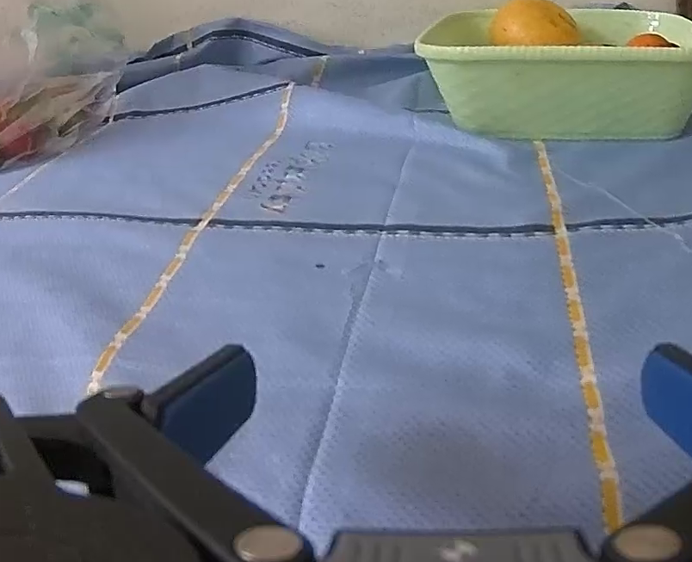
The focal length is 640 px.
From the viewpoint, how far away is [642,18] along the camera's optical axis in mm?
404

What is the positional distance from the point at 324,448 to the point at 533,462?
0.057 meters

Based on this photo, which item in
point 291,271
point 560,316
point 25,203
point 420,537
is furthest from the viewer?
point 25,203

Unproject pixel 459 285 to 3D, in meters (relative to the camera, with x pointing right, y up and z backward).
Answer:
(0.041, -0.002, -0.231)

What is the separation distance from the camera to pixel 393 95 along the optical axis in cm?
42.2

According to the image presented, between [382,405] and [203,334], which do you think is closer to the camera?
[382,405]

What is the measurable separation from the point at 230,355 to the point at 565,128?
9.94 inches

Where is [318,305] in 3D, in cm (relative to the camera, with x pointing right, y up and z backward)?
(-1.0, -0.9, -23.3)

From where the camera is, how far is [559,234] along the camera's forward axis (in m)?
0.248

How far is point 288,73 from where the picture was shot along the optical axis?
0.472 metres

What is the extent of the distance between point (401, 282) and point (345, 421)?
0.070m

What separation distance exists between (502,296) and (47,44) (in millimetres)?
392

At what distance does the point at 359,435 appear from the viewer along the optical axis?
0.589 ft

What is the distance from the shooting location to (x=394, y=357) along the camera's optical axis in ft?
0.669

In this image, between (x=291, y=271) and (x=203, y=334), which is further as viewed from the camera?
(x=291, y=271)

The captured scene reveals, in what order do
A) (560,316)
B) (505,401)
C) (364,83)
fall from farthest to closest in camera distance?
(364,83) > (560,316) > (505,401)

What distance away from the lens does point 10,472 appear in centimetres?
7.4

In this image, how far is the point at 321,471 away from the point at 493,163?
197mm

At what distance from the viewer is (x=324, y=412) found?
188 mm

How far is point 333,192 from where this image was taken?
30.7 centimetres

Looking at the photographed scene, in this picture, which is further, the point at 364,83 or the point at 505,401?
the point at 364,83

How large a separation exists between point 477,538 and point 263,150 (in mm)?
323

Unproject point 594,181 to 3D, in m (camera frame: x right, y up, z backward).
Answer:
(0.116, 0.046, -0.282)
